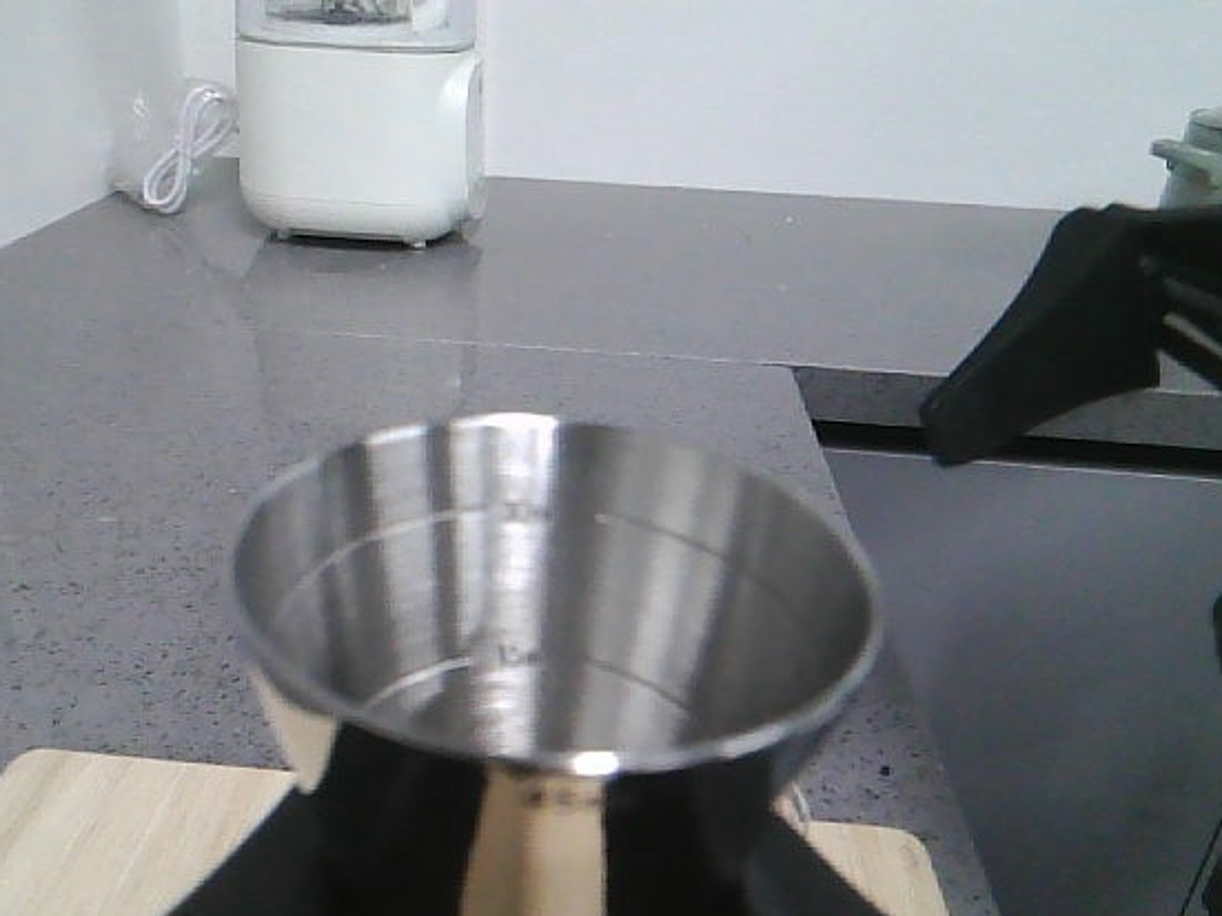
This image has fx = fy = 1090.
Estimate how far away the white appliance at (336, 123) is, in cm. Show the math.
Actual span: about 18.7 cm
Edge pixels: (240, 123), (480, 123)
Span in pixels = 480 - 240 = 240 px
Depth = focal length * actual span / span in pixels = 1090 * 18.7 / 240 = 84.9 cm
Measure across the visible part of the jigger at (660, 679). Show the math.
Actual span: about 4.6 cm
Edge pixels: (316, 816), (875, 595)
Span in pixels = sqrt((875 - 316)^2 + (816 - 595)^2) = 601 px
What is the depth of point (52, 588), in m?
0.437
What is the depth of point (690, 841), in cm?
7.3
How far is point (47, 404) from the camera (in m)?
0.593
